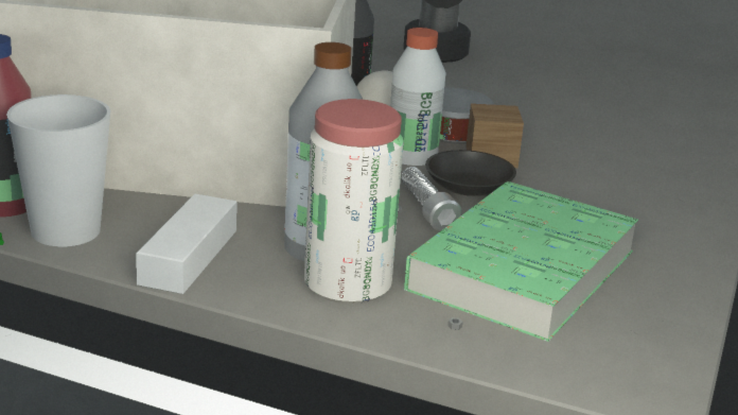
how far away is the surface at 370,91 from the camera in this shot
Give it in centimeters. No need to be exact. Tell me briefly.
Maybe 119cm.

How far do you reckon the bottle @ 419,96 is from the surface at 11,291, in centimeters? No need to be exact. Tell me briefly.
Roughly 118cm.

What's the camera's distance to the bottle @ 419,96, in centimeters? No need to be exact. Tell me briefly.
Close to 113cm.

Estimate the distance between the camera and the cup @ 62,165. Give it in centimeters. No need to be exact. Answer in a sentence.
I'd estimate 92cm.

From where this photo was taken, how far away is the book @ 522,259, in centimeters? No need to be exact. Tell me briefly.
Around 93cm.

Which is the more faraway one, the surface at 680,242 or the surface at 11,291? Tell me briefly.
The surface at 11,291, by depth.

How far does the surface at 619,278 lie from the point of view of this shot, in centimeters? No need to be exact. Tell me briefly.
Estimated at 97cm.

